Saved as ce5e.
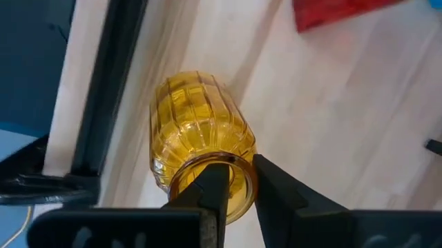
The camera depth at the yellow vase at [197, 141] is 9.8 cm.
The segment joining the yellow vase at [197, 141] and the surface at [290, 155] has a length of 14.7 cm.
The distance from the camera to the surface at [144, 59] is 17.5 cm.
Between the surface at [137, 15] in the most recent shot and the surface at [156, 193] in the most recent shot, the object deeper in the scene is the surface at [156, 193] in the most recent shot.
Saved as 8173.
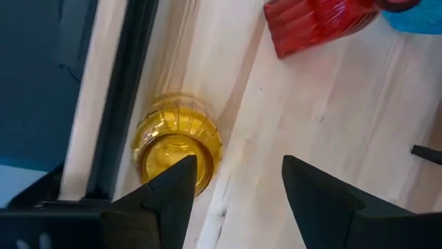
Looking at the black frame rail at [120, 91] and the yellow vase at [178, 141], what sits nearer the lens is the yellow vase.
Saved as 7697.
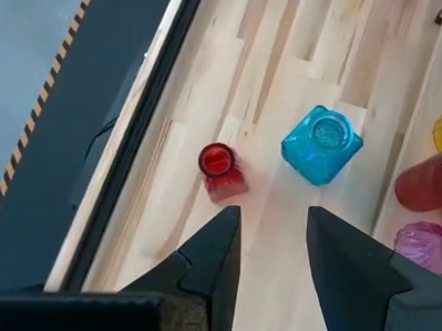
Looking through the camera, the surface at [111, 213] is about 47.6 cm away.
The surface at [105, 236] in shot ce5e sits 3.4 cm from the camera.
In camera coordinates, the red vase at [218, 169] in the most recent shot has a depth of 36.6 cm.
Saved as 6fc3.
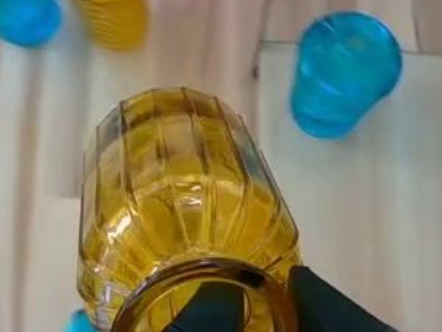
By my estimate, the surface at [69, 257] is 38.7 cm from the camera.
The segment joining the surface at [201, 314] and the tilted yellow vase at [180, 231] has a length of 2.9 cm.
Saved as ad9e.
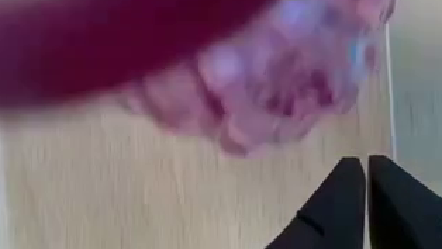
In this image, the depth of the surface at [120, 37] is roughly 16.0 cm.
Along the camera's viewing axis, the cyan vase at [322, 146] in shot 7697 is 34.9 cm out.
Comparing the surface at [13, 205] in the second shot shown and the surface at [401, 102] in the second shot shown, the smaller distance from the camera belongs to the surface at [13, 205] in the second shot shown.
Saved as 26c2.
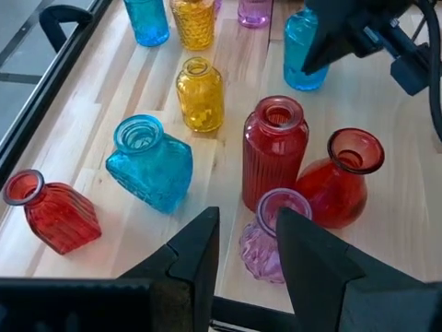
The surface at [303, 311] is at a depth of 8.1 cm.
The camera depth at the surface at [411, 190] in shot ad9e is 7.8 cm.
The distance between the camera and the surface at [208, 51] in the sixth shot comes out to 52.9 cm.
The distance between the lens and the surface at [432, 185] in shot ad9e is 16.3 cm.
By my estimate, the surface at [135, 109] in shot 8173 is 20.3 cm from the camera.
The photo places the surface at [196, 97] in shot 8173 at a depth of 20.9 cm.
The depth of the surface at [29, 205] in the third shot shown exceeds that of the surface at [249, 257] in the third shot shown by 92.6 cm.
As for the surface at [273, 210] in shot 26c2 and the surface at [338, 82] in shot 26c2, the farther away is the surface at [338, 82] in shot 26c2.
